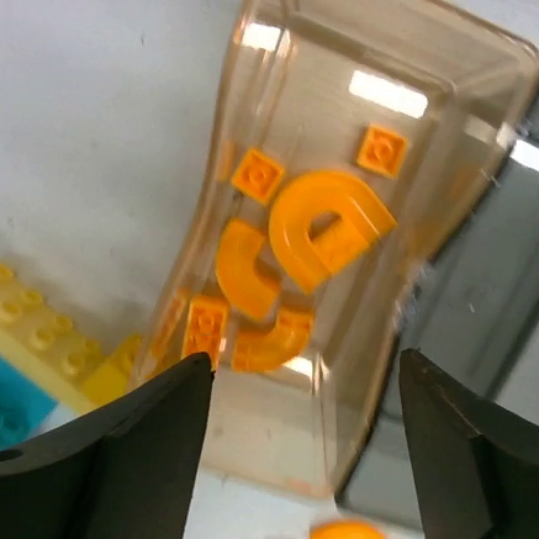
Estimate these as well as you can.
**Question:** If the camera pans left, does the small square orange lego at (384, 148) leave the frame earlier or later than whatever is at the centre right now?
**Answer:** Earlier

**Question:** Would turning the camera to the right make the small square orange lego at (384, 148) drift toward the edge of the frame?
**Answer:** No

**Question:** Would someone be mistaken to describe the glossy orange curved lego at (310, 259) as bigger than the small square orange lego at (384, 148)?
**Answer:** No

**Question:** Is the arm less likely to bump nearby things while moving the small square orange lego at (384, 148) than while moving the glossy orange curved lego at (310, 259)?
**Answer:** Yes

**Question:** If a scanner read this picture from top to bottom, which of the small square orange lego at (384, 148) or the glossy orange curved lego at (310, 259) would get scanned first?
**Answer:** The small square orange lego

